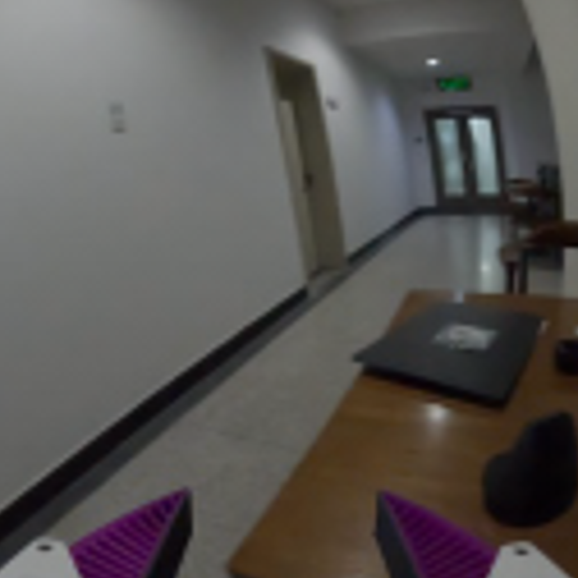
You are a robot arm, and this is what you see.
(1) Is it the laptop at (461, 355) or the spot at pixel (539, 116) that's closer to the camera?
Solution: The laptop at (461, 355) is closer.
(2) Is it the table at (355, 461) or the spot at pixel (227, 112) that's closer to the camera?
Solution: The table at (355, 461) is closer.
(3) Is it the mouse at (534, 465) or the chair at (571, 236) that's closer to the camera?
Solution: The mouse is closer.
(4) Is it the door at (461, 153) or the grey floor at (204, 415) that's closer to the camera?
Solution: The grey floor is closer.
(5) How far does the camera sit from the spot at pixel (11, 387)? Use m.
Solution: Somewhere near 1.23 metres.
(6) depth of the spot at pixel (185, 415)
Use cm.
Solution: About 193 centimetres from the camera.
